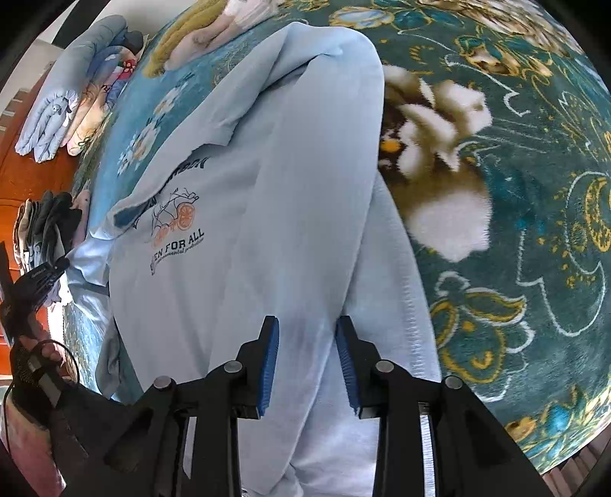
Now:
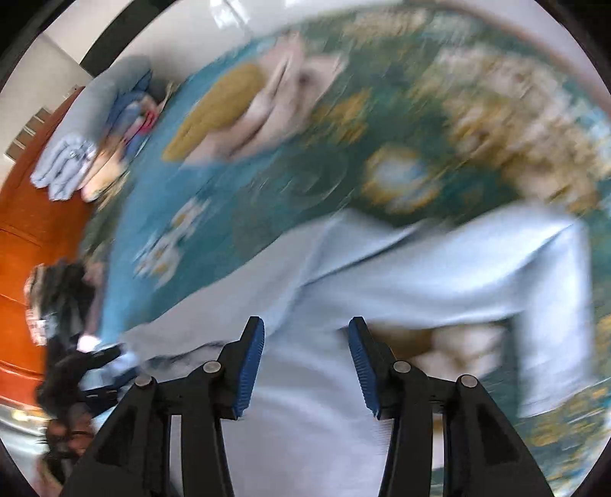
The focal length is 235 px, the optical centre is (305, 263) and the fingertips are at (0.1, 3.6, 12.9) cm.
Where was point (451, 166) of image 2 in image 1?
[406, 9]
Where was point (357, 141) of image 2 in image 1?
[323, 8]
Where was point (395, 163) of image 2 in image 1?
[354, 12]
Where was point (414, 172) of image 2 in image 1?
[371, 13]
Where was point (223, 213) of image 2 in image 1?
[201, 80]
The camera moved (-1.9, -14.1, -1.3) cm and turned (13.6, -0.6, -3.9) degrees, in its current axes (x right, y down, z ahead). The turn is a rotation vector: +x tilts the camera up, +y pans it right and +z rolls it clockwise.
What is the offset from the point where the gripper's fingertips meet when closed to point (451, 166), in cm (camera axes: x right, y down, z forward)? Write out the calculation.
In image 1: (406, 9)
Lens distortion: too large to triangulate
Estimated depth ≈ 19.7 cm
Right of the camera ≈ 15.4 cm
Down from the camera ≈ -10.2 cm
From the fingertips = (right, down, depth) - fingertips = (15.4, -10.2, 19.7) - (0.1, 3.6, 12.9) = (15.3, -13.8, 6.8) cm
Between the fingers? no
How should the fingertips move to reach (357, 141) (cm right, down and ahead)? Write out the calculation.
In image 1: (323, 8)
Lens distortion: too large to triangulate
Estimated depth ≈ 25.9 cm
Right of the camera ≈ 6.4 cm
Down from the camera ≈ -15.1 cm
From the fingertips = (right, down, depth) - fingertips = (6.4, -15.1, 25.9) - (0.1, 3.6, 12.9) = (6.3, -18.7, 13.0) cm
Between the fingers? no
